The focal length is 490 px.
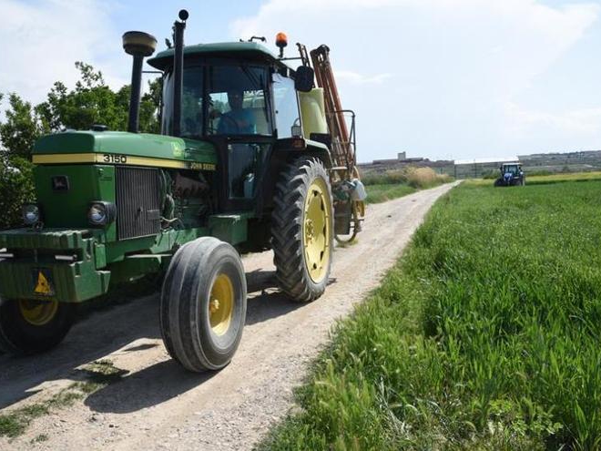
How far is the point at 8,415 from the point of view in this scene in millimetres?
3006

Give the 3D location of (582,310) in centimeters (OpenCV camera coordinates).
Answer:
(217, 65, 371)

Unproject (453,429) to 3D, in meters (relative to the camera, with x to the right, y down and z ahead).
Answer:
(0.78, 1.04, 2.47)

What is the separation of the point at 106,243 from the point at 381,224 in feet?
33.8

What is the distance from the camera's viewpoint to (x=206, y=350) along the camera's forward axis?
343 cm

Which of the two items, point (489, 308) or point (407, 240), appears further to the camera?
point (407, 240)

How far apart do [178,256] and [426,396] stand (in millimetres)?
1933

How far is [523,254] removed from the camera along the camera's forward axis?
5.33m

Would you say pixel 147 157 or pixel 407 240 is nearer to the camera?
pixel 147 157

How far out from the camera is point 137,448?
2.66 metres

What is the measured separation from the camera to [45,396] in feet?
10.7

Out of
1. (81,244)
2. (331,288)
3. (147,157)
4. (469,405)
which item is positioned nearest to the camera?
(469,405)

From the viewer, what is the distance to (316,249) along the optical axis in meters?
5.98

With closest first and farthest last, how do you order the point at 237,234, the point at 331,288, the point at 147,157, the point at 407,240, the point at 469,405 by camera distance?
1. the point at 469,405
2. the point at 147,157
3. the point at 237,234
4. the point at 331,288
5. the point at 407,240

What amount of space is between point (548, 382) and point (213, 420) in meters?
1.90

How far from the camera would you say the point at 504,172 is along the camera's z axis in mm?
36894

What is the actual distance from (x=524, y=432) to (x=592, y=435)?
30 cm

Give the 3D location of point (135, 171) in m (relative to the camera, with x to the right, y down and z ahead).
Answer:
(-1.32, -0.43, 3.91)

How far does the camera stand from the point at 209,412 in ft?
9.92

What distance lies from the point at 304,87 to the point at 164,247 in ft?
7.81

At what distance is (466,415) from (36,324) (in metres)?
3.40

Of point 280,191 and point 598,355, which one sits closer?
point 598,355

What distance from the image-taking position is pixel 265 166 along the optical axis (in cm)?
524
